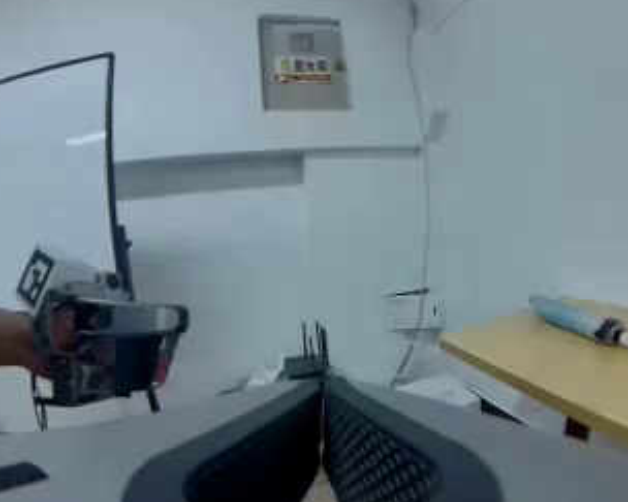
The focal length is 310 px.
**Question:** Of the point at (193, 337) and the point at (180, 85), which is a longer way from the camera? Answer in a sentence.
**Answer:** The point at (193, 337) is further away.

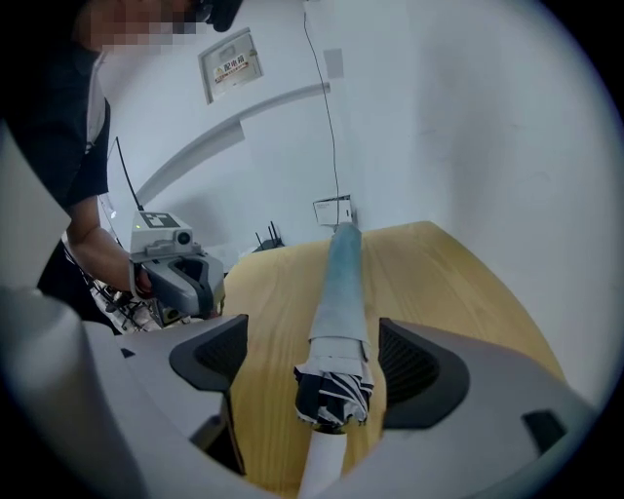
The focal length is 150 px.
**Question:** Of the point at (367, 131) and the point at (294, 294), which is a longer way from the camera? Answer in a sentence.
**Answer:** The point at (367, 131) is further away.

